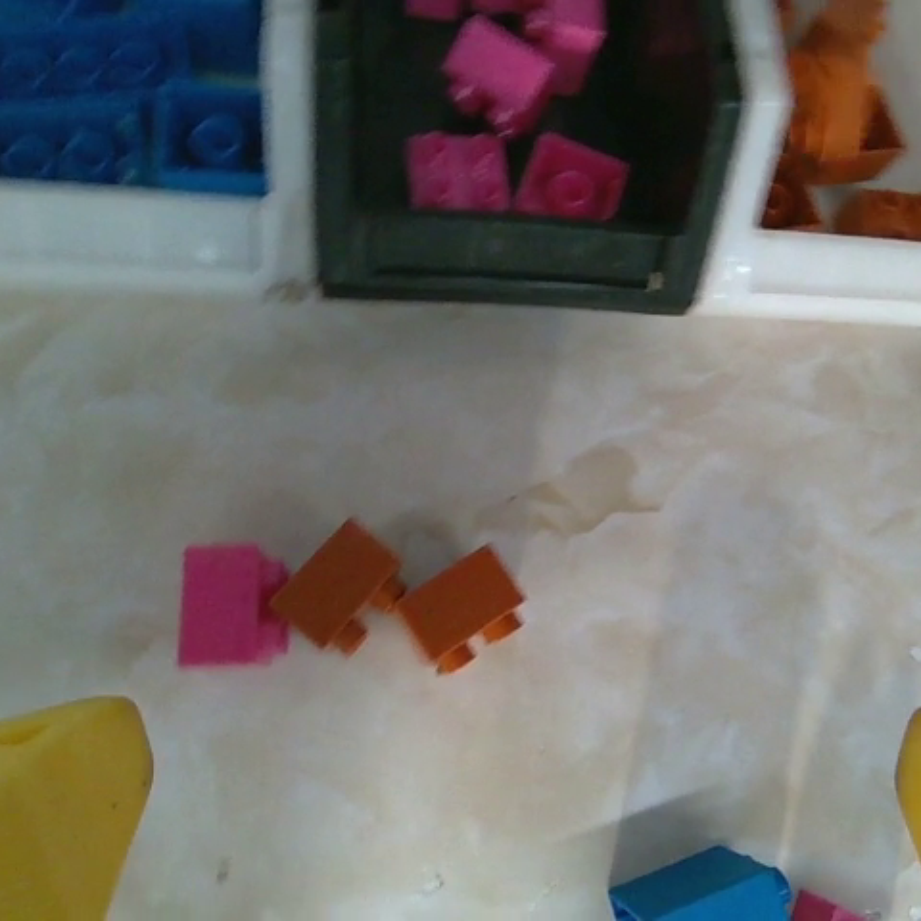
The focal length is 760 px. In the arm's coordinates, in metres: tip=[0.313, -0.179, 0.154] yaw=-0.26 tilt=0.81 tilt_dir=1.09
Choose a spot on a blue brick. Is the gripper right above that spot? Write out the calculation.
Blue brick: pixel (701, 893)
Where the gripper would land: (416, 730)
Gap right in the image ≈ 0.075 m
Gap up in the image ≈ -0.040 m
Image right, in the arm's axes = (cos(yaw), sin(yaw)) = (cos(-0.26), sin(-0.26)) = (0.966, -0.257)
Image up, in the arm's axes = (-sin(yaw), cos(yaw)) = (0.257, 0.966)
Move = gap right * image right + gap up * image up = 0.075 * (0.966, -0.257) + (-0.040) * (0.257, 0.966) = (0.062, -0.058) m
Target = tip + move = (0.313, -0.179) + (0.062, -0.058) = (0.375, -0.237) m
Distance to move = sqrt(0.062^2 + (-0.058)^2) = 0.085 m
Lined up (within 0.02 m)? 0.085 >= 0.02, so no
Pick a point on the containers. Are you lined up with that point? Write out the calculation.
Containers: pixel (513, 275)
Where the gripper would land: (416, 730)
Gap right in the image ≈ 0.019 m
Gap up in the image ≈ 0.133 m
Image right, in the arm's axes = (cos(yaw), sin(yaw)) = (cos(-0.26), sin(-0.26)) = (0.966, -0.257)
Image up, in the arm's axes = (-sin(yaw), cos(yaw)) = (0.257, 0.966)
Move = gap right * image right + gap up * image up = 0.019 * (0.966, -0.257) + 0.133 * (0.257, 0.966) = (0.053, 0.124) m
Target = tip + move = (0.313, -0.179) + (0.053, 0.124) = (0.366, -0.055) m
Distance to move = sqrt(0.053^2 + 0.124^2) = 0.135 m
Lined up (within 0.02 m)? 0.135 >= 0.02, so no
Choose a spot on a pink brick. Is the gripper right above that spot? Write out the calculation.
Pink brick: pixel (225, 605)
Where the gripper would land: (416, 730)
Gap right in the image ≈ -0.054 m
Gap up in the image ≈ 0.030 m
Image right, in the arm's axes = (cos(yaw), sin(yaw)) = (cos(-0.26), sin(-0.26)) = (0.966, -0.257)
Image up, in the arm's axes = (-sin(yaw), cos(yaw)) = (0.257, 0.966)
Move = gap right * image right + gap up * image up = -0.054 * (0.966, -0.257) + 0.030 * (0.257, 0.966) = (-0.044, 0.043) m
Target = tip + move = (0.313, -0.179) + (-0.044, 0.043) = (0.269, -0.136) m
Distance to move = sqrt((-0.044)^2 + 0.043^2) = 0.062 m
Lined up (within 0.02 m)? 0.062 >= 0.02, so no
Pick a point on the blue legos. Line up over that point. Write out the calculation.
Blue legos: pixel (110, 108)
Where the gripper would land: (416, 730)
Gap right in the image ≈ -0.107 m
Gap up in the image ≈ 0.181 m
Image right, in the arm's axes = (cos(yaw), sin(yaw)) = (cos(-0.26), sin(-0.26)) = (0.966, -0.257)
Image up, in the arm's axes = (-sin(yaw), cos(yaw)) = (0.257, 0.966)
Move = gap right * image right + gap up * image up = -0.107 * (0.966, -0.257) + 0.181 * (0.257, 0.966) = (-0.057, 0.202) m
Target = tip + move = (0.313, -0.179) + (-0.057, 0.202) = (0.256, 0.023) m
Distance to move = sqrt((-0.057)^2 + 0.202^2) = 0.210 m
Lined up already (within 0.02 m)? 0.210 >= 0.02, so no
